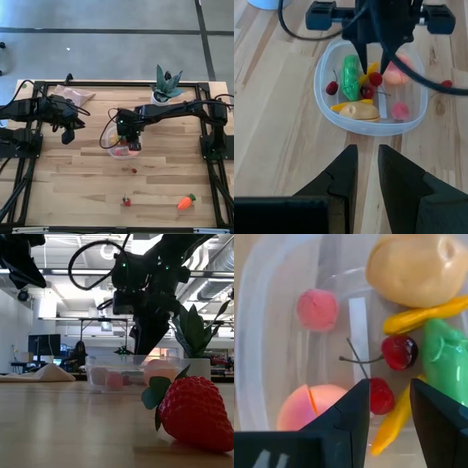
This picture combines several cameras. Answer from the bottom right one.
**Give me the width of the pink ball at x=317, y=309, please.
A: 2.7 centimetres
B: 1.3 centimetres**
A

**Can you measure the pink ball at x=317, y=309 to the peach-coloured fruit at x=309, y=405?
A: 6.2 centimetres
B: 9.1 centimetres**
A

